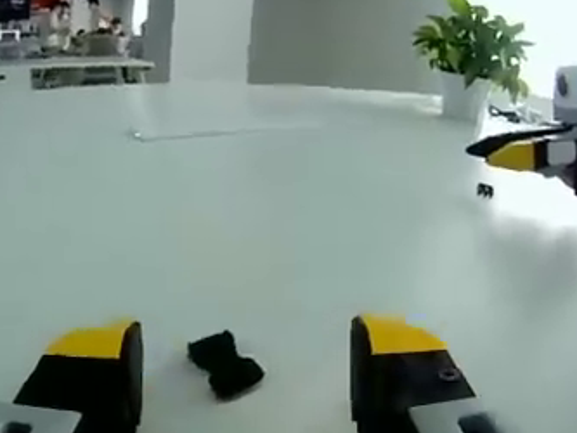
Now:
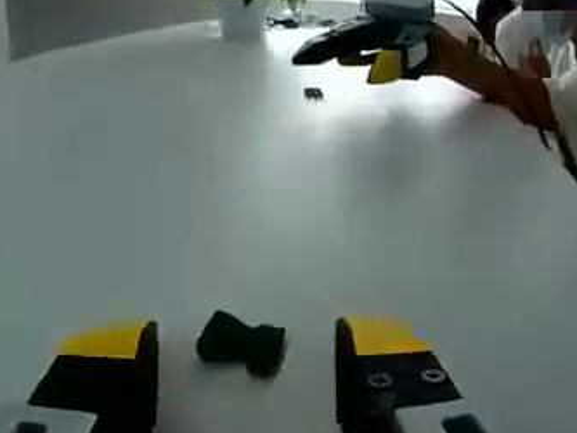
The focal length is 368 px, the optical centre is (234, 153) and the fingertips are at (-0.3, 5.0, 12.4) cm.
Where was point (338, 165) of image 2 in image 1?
[488, 267]
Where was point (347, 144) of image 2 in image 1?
[504, 251]
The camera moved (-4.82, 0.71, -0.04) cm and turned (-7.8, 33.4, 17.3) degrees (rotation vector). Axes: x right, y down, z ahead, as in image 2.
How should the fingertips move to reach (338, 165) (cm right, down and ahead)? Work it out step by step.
Same point in image 1: (488, 267)
Lens distortion: too large to triangulate
Depth by eye ≈ 26.0 cm
Right of the camera ≈ 7.5 cm
Down from the camera ≈ 0.9 cm
Offset = (right, down, depth) − fingertips = (7.5, 0.9, 26.0) − (-0.3, 5.0, 12.4) = (7.8, -4.1, 13.6) cm
Between the fingers? no
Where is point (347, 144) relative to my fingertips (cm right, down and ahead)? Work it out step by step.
Same point in image 1: (504, 251)
Lens distortion: too large to triangulate
Depth by eye ≈ 29.2 cm
Right of the camera ≈ 9.2 cm
Down from the camera ≈ -0.7 cm
Offset = (right, down, depth) − fingertips = (9.2, -0.7, 29.2) − (-0.3, 5.0, 12.4) = (9.5, -5.7, 16.8) cm
Between the fingers? no
